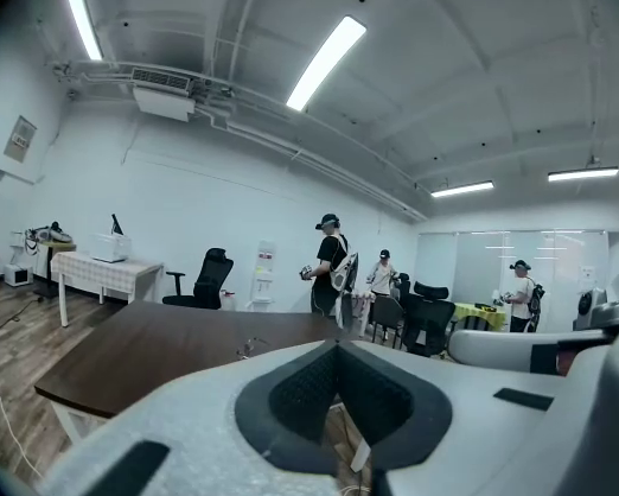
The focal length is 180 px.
the spot at x=302, y=114 or the spot at x=440, y=337 farther away = The spot at x=302, y=114.
farther one between the spot at x=401, y=288 and the spot at x=441, y=170 = The spot at x=401, y=288.
distance from the spot at x=260, y=205 to the spot at x=440, y=337 = 2.99 m.
direct distance the spot at x=266, y=100–the spot at x=302, y=114 = 0.82 m.
depth diff the spot at x=464, y=290 - the spot at x=266, y=100 = 0.79 m.
the spot at x=260, y=205 distance from lens = 2.83 m.
distance from the spot at x=441, y=170 to the spot at x=464, y=290 = 2.68 m.
